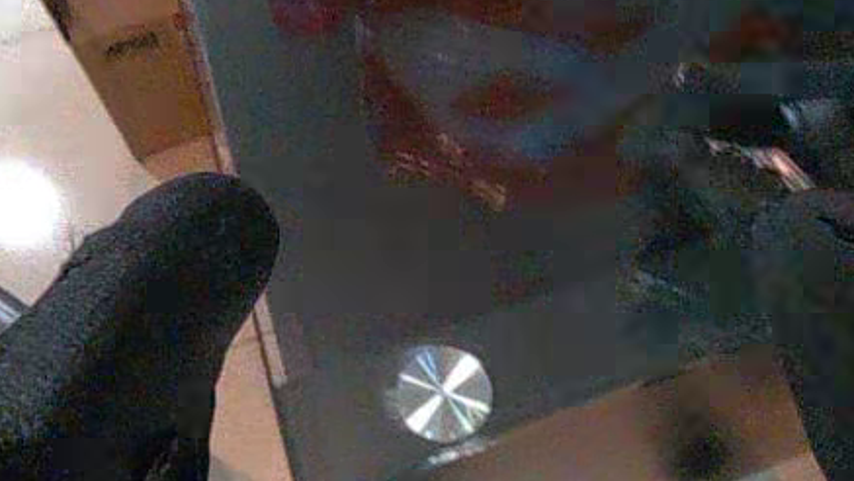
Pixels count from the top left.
**Distance of the round metal fitting from the lens? Round it. Tell me briefly.**
I'd estimate 0.25 metres.

**narrower than 0.018 metres, the round metal fitting? Return a boolean.**
false

